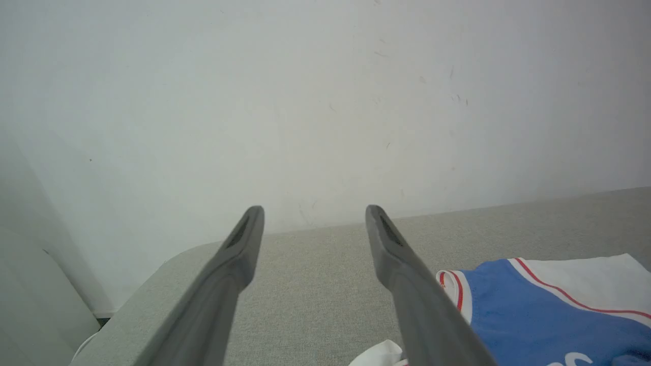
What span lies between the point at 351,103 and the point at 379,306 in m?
0.420

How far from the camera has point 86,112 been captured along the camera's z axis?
58.7 cm

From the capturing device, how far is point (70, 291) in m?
0.765

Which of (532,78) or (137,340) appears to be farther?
(532,78)

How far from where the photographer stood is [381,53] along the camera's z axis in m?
0.523

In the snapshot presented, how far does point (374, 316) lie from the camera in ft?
0.881

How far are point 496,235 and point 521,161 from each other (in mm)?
344

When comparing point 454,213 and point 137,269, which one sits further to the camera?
point 137,269

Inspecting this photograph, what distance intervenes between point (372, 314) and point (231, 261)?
0.246 m

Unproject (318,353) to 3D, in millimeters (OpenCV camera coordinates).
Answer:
(-5, 175, 244)

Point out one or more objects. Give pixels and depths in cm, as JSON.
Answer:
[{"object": "garment", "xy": [534, 310], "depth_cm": 23.3}, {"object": "white wall", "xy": [305, 102], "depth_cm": 56.5}]

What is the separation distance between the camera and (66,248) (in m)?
0.748

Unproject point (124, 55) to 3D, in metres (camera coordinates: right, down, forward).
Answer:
(-0.446, -0.273, 0.540)

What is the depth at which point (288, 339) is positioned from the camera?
0.264 metres

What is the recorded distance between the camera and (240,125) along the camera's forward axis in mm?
589

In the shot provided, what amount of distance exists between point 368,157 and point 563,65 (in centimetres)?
46.8

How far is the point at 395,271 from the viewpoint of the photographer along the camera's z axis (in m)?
0.071

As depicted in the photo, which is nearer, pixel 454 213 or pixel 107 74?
pixel 454 213
